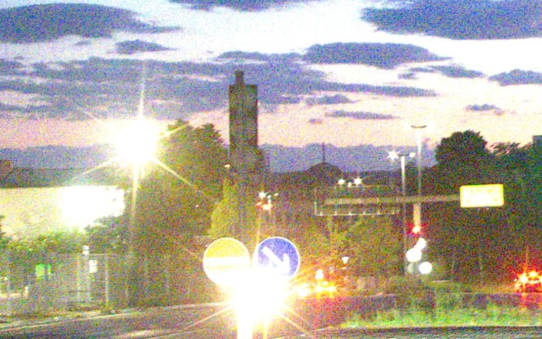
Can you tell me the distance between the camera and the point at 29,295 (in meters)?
71.8

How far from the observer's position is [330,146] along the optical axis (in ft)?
93.1

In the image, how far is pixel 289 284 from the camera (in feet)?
100

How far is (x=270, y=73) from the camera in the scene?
28431mm

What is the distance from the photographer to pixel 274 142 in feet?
95.3

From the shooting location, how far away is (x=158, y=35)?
28468 millimetres
